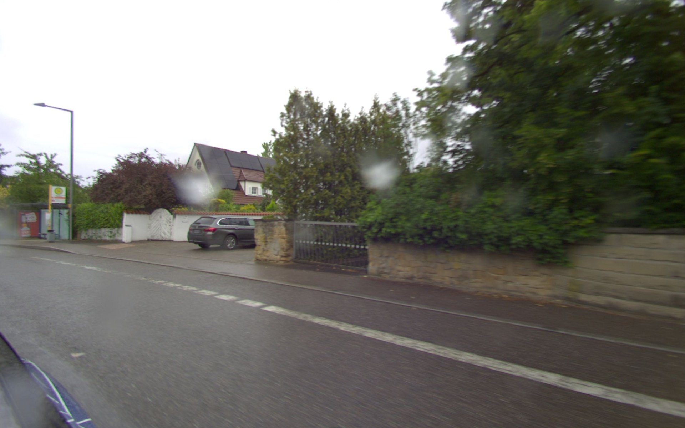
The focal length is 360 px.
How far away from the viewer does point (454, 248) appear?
684 cm

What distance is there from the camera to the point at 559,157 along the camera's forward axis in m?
4.97

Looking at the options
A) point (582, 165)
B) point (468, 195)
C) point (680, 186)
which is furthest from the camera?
point (468, 195)

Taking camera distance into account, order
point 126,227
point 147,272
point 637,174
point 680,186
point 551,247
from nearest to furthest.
point 680,186 → point 637,174 → point 551,247 → point 147,272 → point 126,227

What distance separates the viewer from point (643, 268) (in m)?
4.75

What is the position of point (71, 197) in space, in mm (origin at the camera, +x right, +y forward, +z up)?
(-18249, 24405, 1047)

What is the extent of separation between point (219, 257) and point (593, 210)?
10.8 metres

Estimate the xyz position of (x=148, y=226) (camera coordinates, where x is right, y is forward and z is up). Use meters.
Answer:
(-10.63, 20.04, -0.74)

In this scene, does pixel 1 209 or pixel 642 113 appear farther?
pixel 1 209

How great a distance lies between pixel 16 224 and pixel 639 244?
37.6 meters

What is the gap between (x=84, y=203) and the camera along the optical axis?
25230 millimetres

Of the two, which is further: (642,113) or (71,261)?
(71,261)

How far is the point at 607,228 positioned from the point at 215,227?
520 inches

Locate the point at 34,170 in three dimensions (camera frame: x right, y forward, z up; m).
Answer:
(-22.66, 26.59, 3.07)

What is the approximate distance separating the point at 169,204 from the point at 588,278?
21.0 metres

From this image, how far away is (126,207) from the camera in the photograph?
19.4 metres

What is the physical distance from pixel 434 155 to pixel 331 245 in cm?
430

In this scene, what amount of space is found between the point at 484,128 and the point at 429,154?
2.33 metres

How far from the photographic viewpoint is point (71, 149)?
22.6m

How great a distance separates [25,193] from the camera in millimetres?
25421

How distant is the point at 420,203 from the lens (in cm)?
717

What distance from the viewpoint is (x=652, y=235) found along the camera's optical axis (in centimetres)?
471

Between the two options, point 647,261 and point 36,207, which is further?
point 36,207
